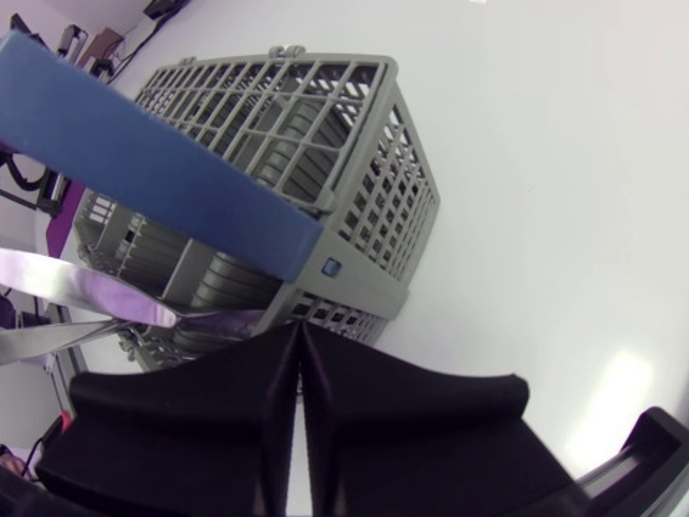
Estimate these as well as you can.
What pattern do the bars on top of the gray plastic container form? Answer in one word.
Grid
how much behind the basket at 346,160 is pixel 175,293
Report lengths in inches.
1.1 inches.
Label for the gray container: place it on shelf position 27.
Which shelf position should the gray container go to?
The gray container should go to shelf position 27.
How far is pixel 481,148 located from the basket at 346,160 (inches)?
6.0 inches.
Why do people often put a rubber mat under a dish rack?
A rubber mat catches dripping water and helps keep the rack from sliding.
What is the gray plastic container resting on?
The gray container is resting on a white surface.
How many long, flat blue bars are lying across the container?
There is one blue bar.
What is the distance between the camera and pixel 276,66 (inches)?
4.8 inches.
